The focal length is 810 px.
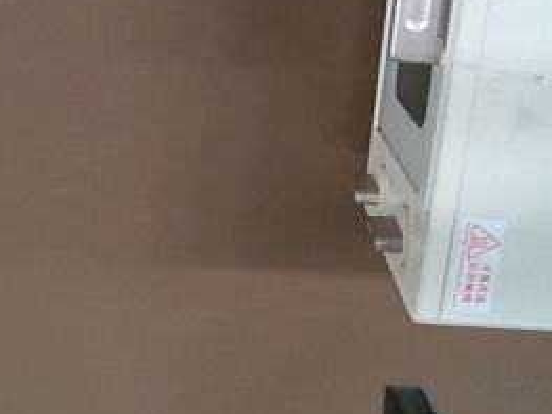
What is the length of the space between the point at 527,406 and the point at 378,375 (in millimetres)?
135

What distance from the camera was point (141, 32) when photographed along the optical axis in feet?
1.932

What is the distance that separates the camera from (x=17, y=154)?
2.023 feet

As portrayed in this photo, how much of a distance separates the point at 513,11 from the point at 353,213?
287 millimetres

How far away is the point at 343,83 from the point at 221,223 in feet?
0.486

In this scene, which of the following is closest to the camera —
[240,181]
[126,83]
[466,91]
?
[466,91]

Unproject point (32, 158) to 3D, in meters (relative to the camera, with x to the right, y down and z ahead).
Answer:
(-0.190, -0.038, 0.619)

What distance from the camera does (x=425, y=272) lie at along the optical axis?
17.60 inches

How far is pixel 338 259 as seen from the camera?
67.4cm

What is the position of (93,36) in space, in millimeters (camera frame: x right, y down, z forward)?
(-137, -127, 587)

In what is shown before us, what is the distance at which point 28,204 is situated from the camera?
63.4 cm

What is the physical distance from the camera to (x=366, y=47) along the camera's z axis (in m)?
0.608

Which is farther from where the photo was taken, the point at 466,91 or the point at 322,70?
the point at 322,70

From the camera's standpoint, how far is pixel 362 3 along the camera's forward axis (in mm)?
595

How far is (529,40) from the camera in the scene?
15.82 inches

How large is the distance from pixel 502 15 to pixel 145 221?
347 mm

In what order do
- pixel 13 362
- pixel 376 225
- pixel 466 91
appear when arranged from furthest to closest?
pixel 13 362 > pixel 376 225 > pixel 466 91

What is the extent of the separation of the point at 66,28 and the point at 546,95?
0.346 m

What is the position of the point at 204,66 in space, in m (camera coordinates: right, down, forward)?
(-0.054, -0.107, 0.603)

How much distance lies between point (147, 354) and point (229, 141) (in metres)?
0.199

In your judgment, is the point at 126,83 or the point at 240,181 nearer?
the point at 126,83

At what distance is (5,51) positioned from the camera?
58.5 cm
